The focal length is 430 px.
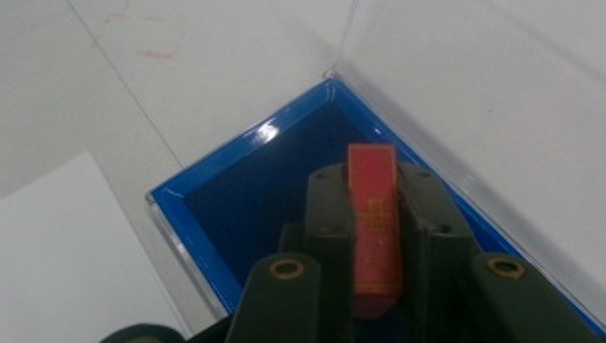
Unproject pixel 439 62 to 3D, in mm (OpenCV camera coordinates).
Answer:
(62, -49, 192)

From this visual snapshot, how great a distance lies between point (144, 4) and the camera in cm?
22.7

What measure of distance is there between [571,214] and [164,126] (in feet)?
0.542

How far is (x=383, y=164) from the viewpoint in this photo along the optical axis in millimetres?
102

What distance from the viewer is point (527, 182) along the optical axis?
0.160 metres

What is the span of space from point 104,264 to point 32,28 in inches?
5.49

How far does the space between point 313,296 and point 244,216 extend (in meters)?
0.086

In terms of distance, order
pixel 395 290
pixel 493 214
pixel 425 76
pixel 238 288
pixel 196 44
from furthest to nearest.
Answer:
pixel 196 44, pixel 425 76, pixel 493 214, pixel 238 288, pixel 395 290

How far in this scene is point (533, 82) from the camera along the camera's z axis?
18.2cm

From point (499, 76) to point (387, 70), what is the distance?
49 millimetres

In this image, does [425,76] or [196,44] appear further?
[196,44]

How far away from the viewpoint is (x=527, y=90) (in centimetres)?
18.1

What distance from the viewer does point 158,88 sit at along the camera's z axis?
199 mm

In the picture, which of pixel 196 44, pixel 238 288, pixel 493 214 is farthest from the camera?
pixel 196 44

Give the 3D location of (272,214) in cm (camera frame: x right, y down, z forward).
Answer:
(-1.0, 1.4, 14.7)

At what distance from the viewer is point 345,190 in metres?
0.095

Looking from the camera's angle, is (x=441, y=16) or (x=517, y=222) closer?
(x=517, y=222)

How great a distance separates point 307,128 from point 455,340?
0.335 feet

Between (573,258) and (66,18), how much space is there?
0.831 ft

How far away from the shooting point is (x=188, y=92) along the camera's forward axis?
19.7 cm

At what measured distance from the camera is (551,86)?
181mm

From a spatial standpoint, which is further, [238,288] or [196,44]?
[196,44]

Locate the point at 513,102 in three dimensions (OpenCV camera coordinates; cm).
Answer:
(8.9, -2.9, 17.8)
